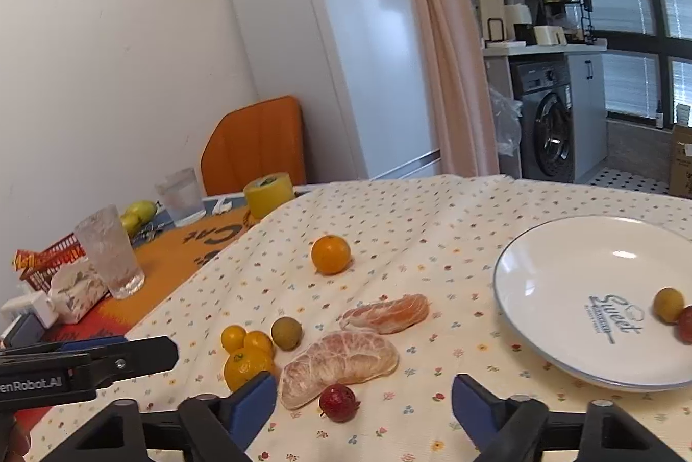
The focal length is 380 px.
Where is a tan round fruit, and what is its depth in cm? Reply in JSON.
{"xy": [285, 331], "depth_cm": 30.6}
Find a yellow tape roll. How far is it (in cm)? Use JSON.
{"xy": [265, 193], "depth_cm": 57.8}
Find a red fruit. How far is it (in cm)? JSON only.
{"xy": [339, 405], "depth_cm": 23.4}
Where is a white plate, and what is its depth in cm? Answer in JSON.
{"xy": [577, 285], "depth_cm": 28.2}
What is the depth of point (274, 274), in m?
0.424
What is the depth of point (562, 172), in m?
1.780
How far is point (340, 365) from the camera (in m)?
0.266
